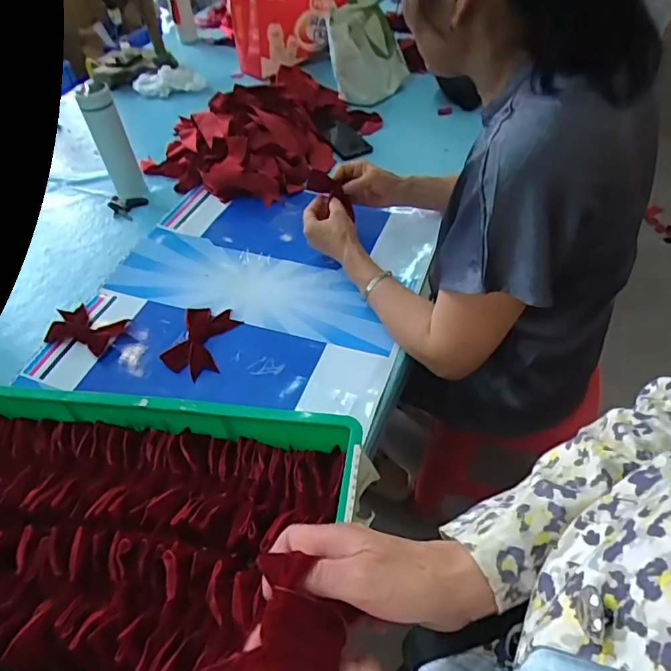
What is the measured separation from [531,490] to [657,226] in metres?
2.267

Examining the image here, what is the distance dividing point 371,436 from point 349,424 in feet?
0.342

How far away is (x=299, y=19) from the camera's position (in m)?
1.486

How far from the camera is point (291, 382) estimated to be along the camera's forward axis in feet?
2.435

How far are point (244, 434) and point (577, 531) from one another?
0.434 m

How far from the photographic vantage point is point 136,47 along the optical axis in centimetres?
158.1

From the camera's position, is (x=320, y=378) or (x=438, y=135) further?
(x=438, y=135)

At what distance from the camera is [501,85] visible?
619 millimetres

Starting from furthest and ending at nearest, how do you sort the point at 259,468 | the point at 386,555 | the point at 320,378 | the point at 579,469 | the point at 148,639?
the point at 320,378 → the point at 259,468 → the point at 148,639 → the point at 579,469 → the point at 386,555

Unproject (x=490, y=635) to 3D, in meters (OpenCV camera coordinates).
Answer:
(0.095, 0.183, 0.307)

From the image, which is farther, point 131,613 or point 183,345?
point 183,345

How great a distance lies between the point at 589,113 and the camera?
1.779 feet

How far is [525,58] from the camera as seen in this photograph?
565mm

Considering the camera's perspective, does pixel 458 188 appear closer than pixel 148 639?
No

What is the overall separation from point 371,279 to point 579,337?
314mm

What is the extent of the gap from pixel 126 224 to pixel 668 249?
2.027 meters

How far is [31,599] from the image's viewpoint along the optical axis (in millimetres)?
517

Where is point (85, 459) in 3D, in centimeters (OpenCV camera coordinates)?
(-31.7, 15.7, 63.7)

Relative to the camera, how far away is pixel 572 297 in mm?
647

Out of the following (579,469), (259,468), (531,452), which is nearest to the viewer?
(579,469)

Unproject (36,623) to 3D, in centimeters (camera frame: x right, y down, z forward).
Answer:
(-29.4, 28.3, 49.4)

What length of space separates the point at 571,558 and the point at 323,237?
641mm

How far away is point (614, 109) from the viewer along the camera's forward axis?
0.555 metres
